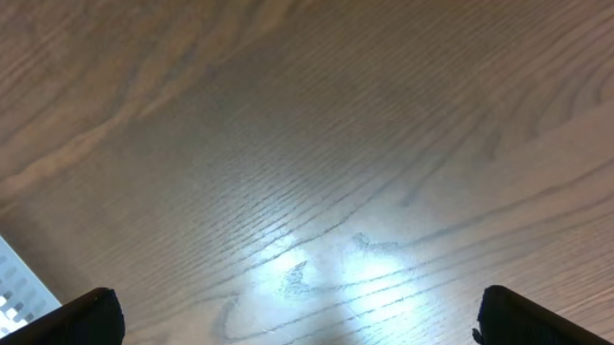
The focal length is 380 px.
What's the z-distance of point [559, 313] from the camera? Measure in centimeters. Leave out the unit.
35.2
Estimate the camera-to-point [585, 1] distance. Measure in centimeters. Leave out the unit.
27.5
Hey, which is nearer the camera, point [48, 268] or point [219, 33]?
point [219, 33]
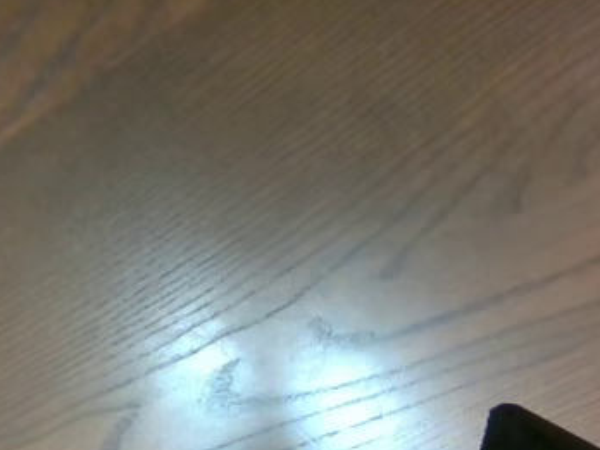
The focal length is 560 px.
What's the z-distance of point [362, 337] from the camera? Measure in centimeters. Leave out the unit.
33.7
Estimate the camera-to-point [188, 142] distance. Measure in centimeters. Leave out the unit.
29.5
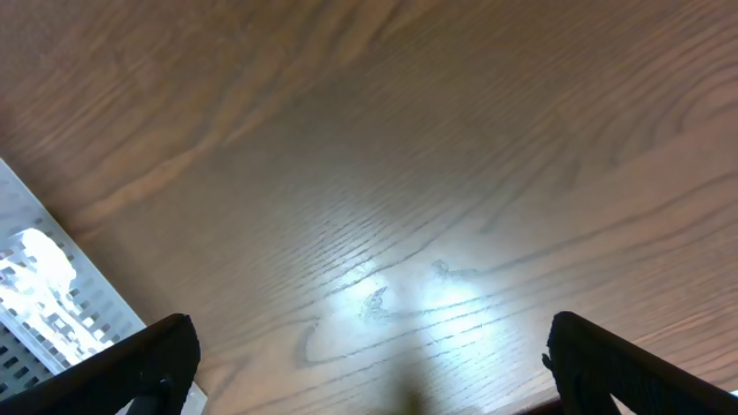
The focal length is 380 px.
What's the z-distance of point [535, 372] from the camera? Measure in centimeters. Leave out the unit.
35.8
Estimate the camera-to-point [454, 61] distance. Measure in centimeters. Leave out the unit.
27.7
